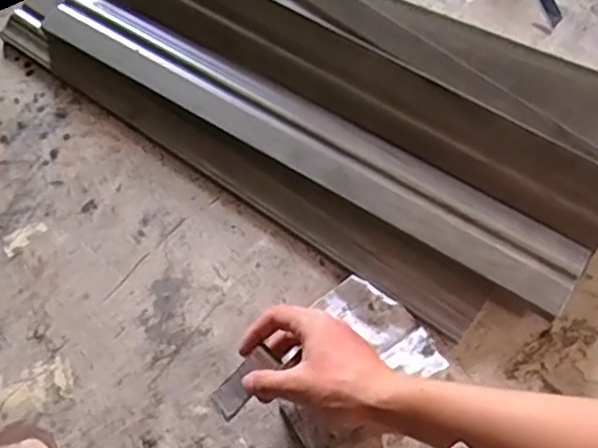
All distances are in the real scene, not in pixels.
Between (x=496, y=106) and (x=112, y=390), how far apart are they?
0.44 m

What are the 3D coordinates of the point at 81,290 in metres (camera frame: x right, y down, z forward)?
(-0.211, 0.064, 0.653)

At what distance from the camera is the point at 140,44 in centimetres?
69.9

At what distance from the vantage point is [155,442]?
597 millimetres

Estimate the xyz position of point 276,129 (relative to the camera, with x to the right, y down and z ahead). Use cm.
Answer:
(-2.2, -9.3, 65.0)

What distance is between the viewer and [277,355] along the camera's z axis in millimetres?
556

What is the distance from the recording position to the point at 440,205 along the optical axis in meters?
0.61

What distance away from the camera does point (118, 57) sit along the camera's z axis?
0.70 m

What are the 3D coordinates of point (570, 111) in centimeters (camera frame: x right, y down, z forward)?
(26.2, -10.9, 62.9)

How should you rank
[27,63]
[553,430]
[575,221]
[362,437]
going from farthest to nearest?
[27,63]
[575,221]
[362,437]
[553,430]

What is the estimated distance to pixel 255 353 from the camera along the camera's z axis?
0.55m

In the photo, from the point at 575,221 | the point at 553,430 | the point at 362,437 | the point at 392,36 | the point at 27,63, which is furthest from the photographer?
the point at 27,63

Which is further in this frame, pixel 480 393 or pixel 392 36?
pixel 392 36

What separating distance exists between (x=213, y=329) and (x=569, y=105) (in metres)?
0.40

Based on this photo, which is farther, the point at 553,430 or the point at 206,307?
the point at 206,307

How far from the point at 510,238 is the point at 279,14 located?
0.32 m

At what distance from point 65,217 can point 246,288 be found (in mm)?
204

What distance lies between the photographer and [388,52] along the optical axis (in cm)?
64.7

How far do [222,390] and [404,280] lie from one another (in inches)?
7.61

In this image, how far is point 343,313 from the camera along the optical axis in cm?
62.3

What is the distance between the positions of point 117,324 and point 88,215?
0.12m

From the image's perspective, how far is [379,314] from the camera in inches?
24.23

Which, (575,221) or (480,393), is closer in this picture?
(480,393)
